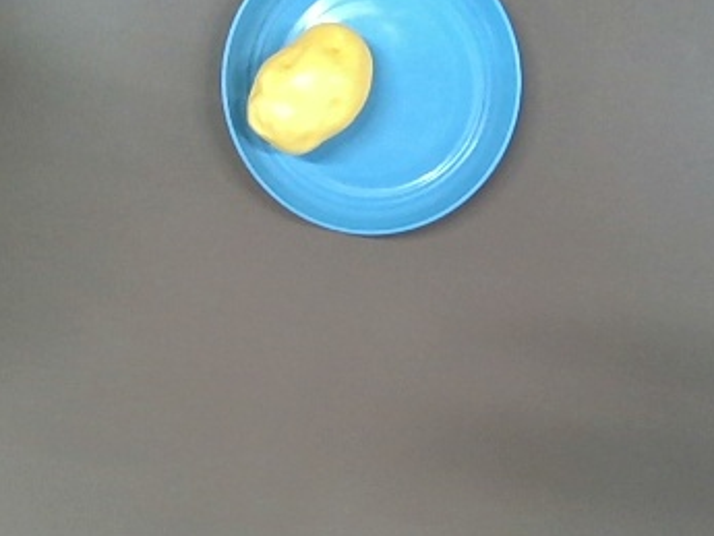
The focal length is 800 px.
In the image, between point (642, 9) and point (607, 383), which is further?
point (607, 383)

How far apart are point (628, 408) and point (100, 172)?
42.5 cm

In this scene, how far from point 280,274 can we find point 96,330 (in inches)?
5.76

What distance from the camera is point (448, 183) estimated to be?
0.552 m

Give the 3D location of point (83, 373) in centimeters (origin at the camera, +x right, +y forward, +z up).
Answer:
(-20.7, 60.9, -8.0)

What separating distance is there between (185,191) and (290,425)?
0.192 metres

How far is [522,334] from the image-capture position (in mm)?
587

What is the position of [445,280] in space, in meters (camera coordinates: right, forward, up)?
(0.065, 0.581, -0.009)

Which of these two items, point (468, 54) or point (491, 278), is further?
point (491, 278)

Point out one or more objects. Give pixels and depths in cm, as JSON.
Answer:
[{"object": "plate", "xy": [427, 166], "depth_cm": 55.6}, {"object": "potato", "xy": [311, 87], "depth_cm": 50.5}]

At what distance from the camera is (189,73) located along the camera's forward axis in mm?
558

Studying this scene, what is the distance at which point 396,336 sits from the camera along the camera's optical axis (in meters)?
0.592

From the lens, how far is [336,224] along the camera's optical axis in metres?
0.557

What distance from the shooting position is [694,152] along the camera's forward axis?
554 mm

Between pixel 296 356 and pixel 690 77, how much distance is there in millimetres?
340

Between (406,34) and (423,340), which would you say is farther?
(423,340)

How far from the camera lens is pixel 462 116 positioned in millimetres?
548

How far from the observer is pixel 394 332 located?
0.591 metres
